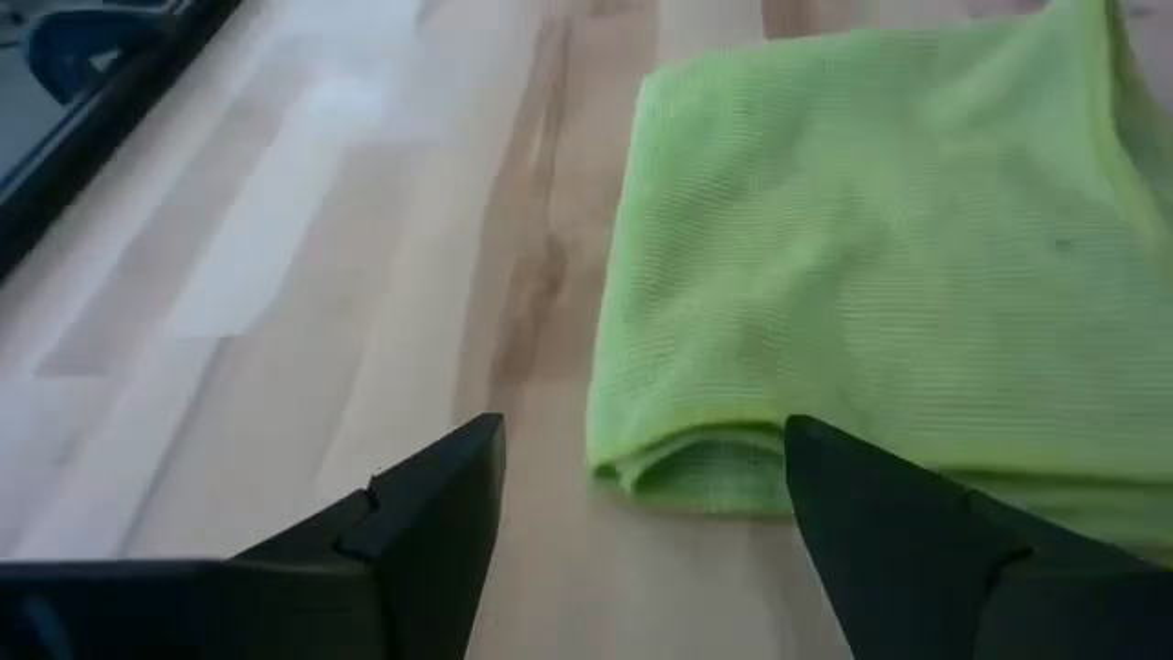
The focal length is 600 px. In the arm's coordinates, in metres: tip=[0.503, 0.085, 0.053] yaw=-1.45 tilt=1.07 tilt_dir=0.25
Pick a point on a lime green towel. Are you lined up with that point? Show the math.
Lime green towel: at (880, 275)
Going straight down, the gripper lands at: (670, 517)
Error right in the image ≈ 0.056 m
Error up in the image ≈ 0.045 m
Image right, in the arm's axes = (cos(yaw), sin(yaw)) = (cos(-1.45), sin(-1.45)) = (0.121, -0.993)
Image up, in the arm's axes = (-sin(yaw), cos(yaw)) = (0.993, 0.121)
Move = error right × image right + error up × image up = 0.056 × (0.121, -0.993) + 0.045 × (0.993, 0.121) = (0.051, -0.050) m
New position = tip + move = (0.503, 0.085) + (0.051, -0.050) = (0.554, 0.035) m
Length of the move = √(0.051² + (-0.050)²) = 0.071 m
Lined up (within 0.02 m)? 0.071 ≥ 0.02, so no
